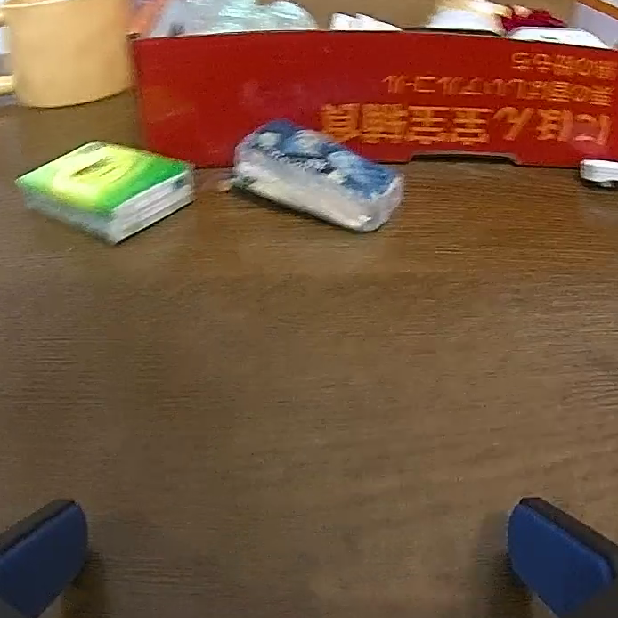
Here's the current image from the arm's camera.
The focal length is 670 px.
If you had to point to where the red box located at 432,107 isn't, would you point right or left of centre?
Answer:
left
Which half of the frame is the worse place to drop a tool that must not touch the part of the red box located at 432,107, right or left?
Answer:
right
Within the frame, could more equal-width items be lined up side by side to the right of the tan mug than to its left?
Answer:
yes
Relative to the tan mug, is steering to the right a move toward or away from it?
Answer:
away from
